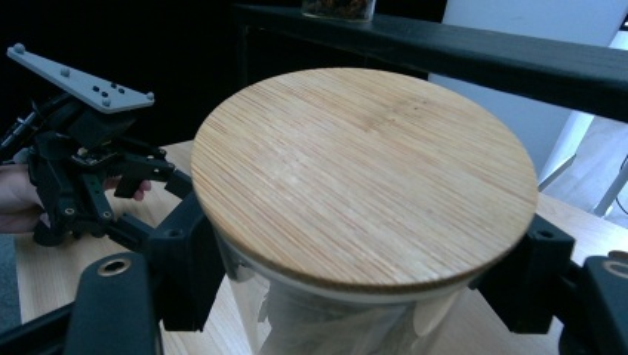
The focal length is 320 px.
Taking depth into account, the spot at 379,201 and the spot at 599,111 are 145 mm apart.
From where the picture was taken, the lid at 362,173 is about 53 mm away.
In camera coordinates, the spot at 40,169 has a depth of 232 mm.
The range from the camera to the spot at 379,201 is 48 mm.
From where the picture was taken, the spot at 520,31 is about 1485 mm away.
